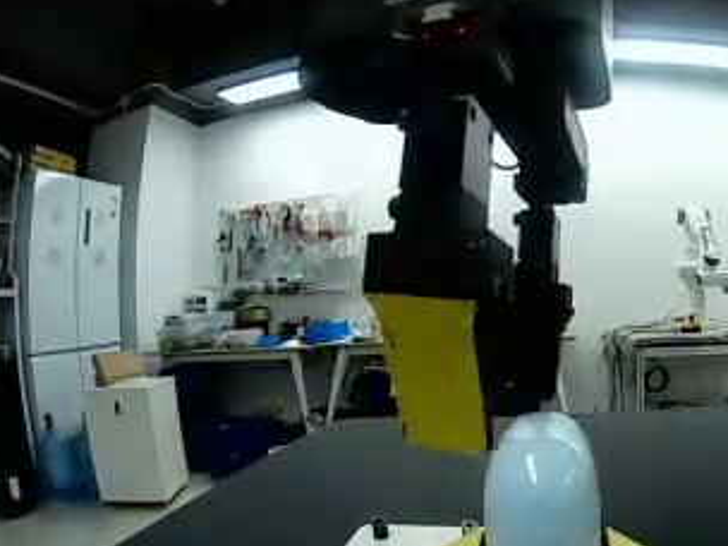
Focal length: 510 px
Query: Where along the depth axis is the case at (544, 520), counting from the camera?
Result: 0.083 m.
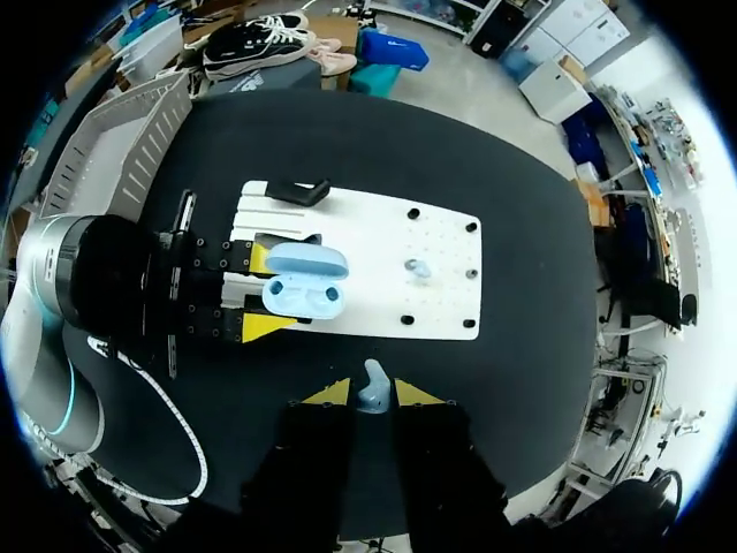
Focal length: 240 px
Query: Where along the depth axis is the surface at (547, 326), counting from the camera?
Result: 0.321 m.
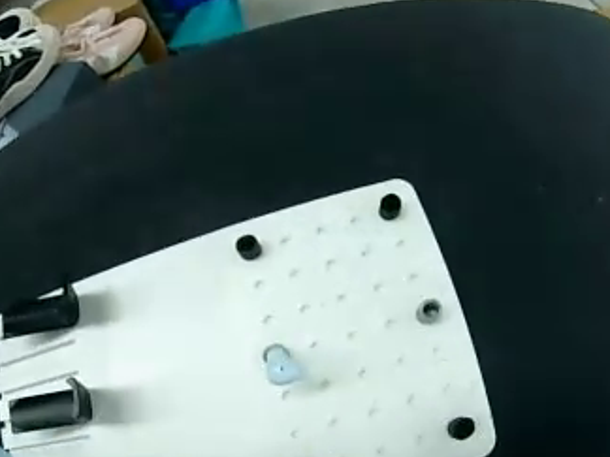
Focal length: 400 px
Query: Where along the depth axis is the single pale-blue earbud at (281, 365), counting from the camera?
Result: 0.159 m.
